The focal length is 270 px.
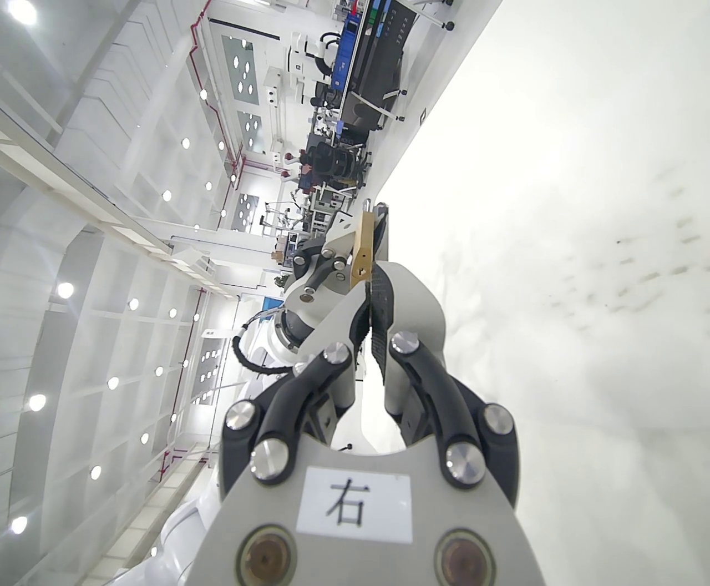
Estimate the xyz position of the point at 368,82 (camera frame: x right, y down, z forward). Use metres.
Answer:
(0.021, -2.181, 2.940)

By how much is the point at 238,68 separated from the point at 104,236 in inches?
172.17

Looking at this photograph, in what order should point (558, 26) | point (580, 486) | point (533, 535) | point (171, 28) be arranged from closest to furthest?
point (580, 486)
point (533, 535)
point (558, 26)
point (171, 28)

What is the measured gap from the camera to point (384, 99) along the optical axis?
3.281 meters

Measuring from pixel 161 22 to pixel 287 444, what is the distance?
562.7 cm

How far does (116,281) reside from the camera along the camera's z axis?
3675mm

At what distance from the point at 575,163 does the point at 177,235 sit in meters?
5.375

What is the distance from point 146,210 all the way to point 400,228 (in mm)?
5012

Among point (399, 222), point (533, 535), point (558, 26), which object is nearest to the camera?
point (533, 535)

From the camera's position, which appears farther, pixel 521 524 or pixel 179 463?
pixel 179 463

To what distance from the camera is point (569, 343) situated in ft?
0.582

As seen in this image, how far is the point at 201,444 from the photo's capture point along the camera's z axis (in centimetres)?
579.2

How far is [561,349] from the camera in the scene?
0.600 ft

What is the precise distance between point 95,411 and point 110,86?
4383 mm

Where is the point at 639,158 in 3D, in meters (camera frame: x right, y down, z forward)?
(0.161, -0.069, 0.148)

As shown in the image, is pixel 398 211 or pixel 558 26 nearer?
pixel 558 26

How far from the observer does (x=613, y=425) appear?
14.4 centimetres

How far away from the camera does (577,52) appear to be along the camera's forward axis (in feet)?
0.637

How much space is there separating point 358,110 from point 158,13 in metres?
3.107

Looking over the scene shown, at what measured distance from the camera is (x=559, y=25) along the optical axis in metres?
0.213

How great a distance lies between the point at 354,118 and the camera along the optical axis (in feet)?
13.015

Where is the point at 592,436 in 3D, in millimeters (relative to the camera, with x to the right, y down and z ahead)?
(139, 99, 154)

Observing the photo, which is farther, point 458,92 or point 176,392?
point 176,392
